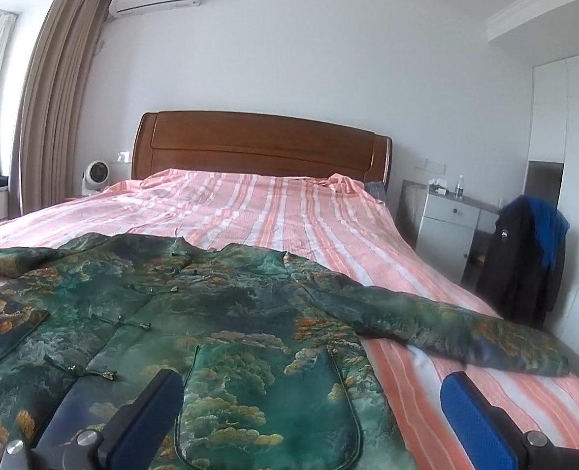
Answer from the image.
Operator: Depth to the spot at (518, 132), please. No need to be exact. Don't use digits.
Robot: two hundred sixteen centimetres
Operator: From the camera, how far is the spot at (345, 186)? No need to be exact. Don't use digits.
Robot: one hundred ninety-four centimetres
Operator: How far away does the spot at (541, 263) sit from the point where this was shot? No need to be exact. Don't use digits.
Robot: one hundred thirty-nine centimetres
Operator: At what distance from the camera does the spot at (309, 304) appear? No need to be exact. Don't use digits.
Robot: forty centimetres
